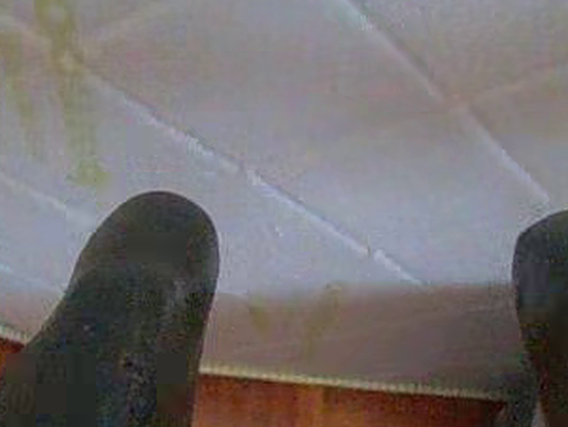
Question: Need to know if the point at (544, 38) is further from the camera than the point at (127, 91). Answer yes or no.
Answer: No.

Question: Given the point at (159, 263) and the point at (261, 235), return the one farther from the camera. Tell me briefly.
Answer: Farther: the point at (261, 235)

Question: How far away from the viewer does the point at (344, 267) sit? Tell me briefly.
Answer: About 0.451 metres from the camera.

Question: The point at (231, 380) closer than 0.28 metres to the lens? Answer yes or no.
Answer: No.

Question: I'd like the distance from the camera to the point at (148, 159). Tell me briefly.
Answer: Estimated at 0.352 metres.

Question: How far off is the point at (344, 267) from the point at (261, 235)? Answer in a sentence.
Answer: The distance is about 0.062 metres.

